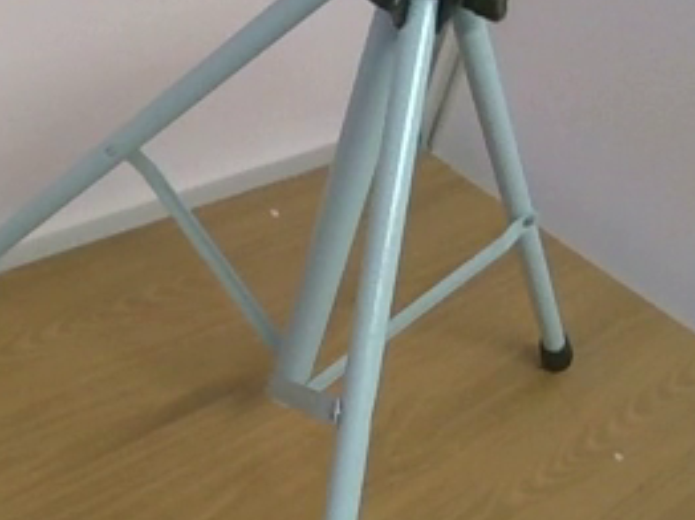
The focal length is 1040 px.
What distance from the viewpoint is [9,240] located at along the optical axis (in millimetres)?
547

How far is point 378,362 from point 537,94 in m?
0.499

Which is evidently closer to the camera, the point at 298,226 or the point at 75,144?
the point at 75,144

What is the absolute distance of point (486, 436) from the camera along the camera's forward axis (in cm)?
59.9

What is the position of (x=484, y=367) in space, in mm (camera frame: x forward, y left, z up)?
(652, -83, -67)

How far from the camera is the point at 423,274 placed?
718 mm

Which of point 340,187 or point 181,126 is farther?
point 181,126

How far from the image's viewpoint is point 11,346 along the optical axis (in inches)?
21.95

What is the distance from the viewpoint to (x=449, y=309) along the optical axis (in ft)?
2.273

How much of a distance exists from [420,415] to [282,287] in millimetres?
127

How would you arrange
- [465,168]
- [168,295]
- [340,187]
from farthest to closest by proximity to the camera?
[465,168]
[168,295]
[340,187]

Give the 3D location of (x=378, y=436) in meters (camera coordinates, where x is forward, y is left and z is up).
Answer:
(0.576, -0.017, -0.098)

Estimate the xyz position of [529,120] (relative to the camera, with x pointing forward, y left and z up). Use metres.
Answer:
(0.853, -0.138, 0.106)

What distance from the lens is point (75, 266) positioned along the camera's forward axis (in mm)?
629

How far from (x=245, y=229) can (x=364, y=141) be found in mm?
282

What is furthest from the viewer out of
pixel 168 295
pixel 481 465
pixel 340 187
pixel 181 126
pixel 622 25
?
pixel 622 25

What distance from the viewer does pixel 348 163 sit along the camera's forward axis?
0.445 metres

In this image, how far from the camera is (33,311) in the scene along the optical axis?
23.09 inches

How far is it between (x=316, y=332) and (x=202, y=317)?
0.446 feet

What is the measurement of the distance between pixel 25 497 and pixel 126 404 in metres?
0.086

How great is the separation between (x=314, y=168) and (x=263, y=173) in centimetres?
4.3

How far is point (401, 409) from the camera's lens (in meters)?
0.600

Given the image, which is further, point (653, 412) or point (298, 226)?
point (298, 226)
